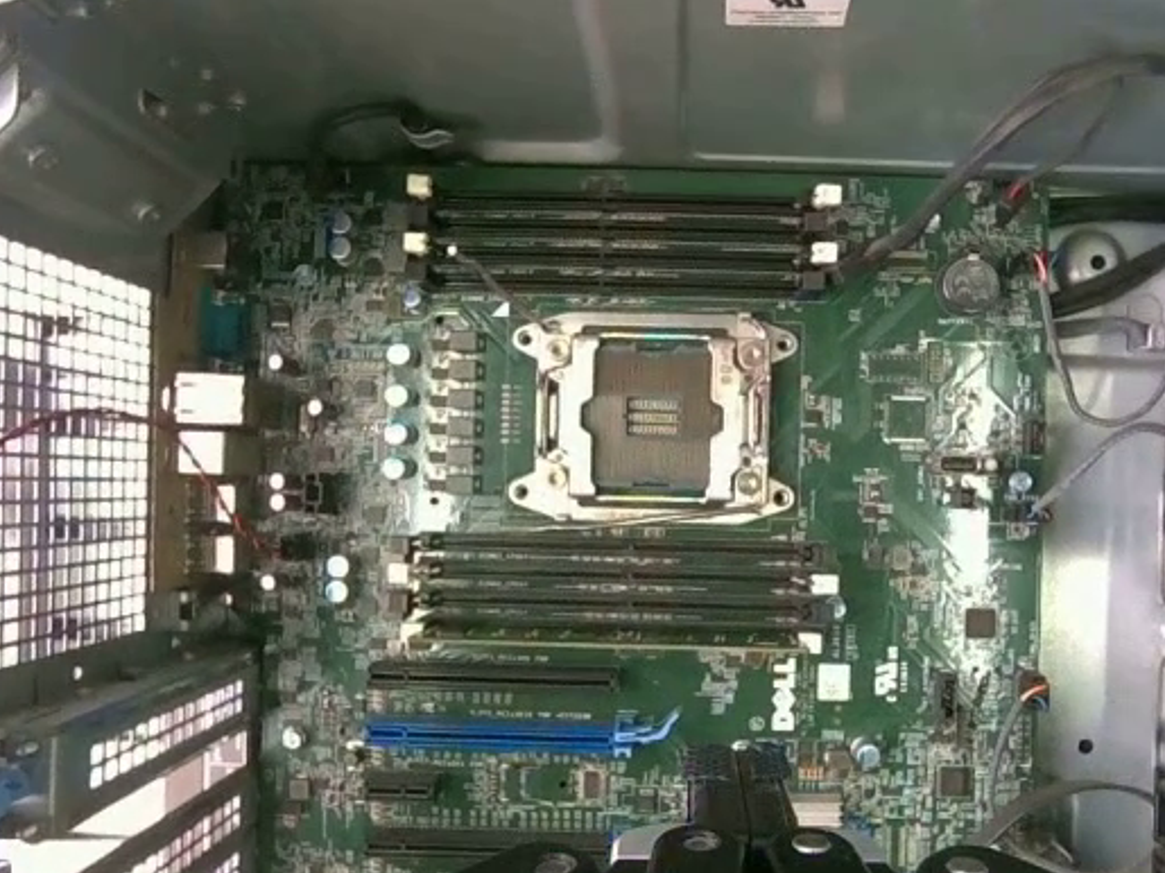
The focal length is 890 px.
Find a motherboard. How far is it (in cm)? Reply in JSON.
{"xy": [623, 489], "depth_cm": 32.4}
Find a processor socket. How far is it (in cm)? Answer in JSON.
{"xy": [652, 401], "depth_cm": 32.5}
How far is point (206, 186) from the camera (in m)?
0.276
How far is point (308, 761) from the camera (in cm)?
32.8
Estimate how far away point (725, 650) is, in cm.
32.7
